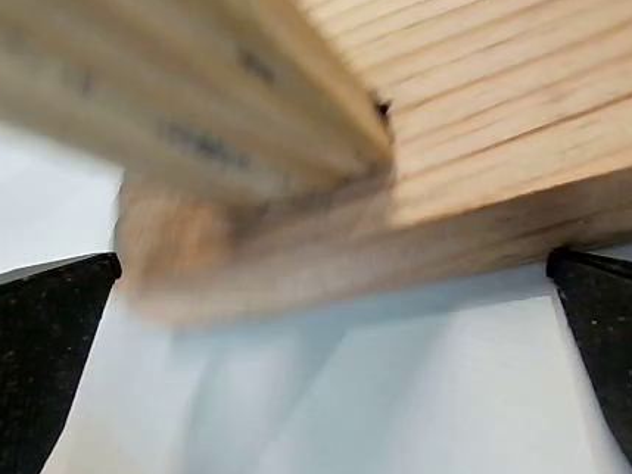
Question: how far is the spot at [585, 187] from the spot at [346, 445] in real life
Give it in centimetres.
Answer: 7 cm

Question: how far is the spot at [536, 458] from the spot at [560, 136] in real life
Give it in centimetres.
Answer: 6 cm

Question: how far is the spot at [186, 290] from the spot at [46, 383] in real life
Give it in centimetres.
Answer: 4 cm

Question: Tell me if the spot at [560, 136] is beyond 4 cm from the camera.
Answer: Yes

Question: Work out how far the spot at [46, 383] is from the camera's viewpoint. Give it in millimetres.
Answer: 74 mm

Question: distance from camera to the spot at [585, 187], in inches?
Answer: 3 in

